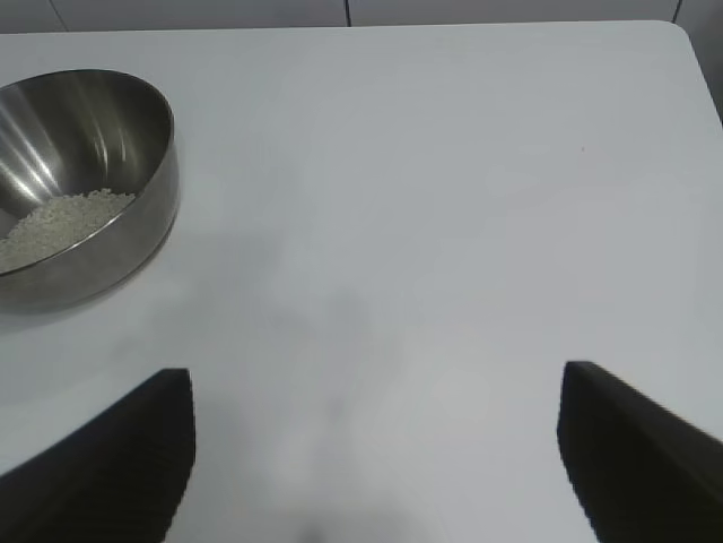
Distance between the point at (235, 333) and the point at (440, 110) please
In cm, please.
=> 28.2 cm
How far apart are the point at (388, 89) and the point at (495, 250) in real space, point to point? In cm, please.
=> 21.8 cm
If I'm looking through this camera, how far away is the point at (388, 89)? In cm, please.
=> 54.7 cm
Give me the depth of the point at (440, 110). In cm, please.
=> 52.4 cm
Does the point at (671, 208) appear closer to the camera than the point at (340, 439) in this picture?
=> No
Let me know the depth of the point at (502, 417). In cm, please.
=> 32.5 cm
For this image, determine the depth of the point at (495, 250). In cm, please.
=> 40.9 cm
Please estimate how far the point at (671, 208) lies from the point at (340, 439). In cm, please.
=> 29.8 cm
